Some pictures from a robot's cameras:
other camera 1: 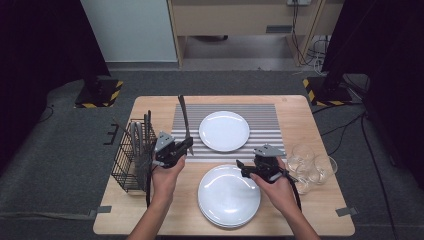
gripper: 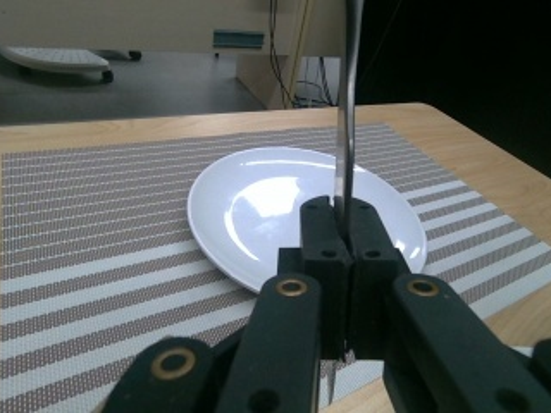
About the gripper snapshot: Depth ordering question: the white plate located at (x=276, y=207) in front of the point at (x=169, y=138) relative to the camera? Yes
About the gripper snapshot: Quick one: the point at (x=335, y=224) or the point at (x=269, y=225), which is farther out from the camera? The point at (x=269, y=225)
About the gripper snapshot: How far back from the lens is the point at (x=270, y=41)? 1544 mm
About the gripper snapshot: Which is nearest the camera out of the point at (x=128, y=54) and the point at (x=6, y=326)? The point at (x=6, y=326)
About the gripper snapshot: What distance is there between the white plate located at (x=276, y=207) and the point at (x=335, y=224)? 240 mm
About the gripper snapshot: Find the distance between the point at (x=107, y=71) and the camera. 1811 mm
